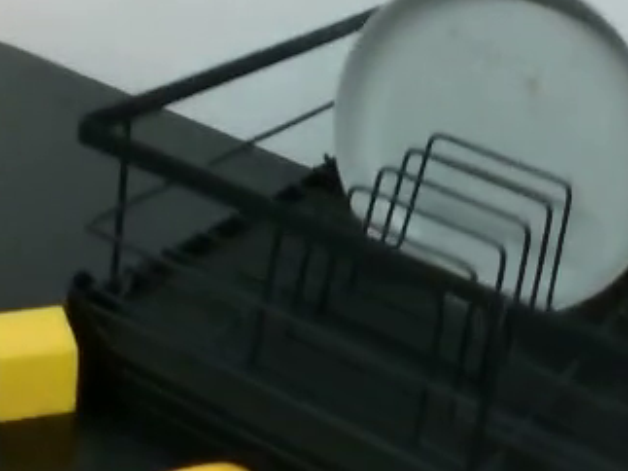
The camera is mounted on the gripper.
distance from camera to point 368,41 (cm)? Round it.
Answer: Estimated at 65cm.
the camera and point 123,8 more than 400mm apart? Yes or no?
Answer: Yes.
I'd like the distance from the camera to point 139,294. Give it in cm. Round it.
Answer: I'd say 61cm.
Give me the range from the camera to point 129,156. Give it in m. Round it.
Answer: Around 0.48m.
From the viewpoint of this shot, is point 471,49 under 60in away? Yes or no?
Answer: Yes.
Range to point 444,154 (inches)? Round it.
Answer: 26in from the camera.
